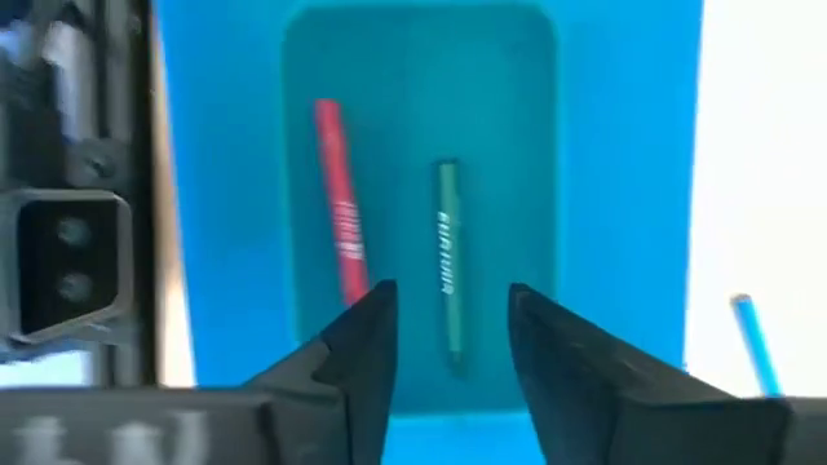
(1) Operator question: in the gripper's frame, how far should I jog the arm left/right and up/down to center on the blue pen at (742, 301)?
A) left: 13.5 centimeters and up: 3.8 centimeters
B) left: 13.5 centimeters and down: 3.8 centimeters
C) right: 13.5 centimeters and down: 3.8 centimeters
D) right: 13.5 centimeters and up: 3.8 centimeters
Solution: C)
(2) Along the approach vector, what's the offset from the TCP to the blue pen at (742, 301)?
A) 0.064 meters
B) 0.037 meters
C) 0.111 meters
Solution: A)
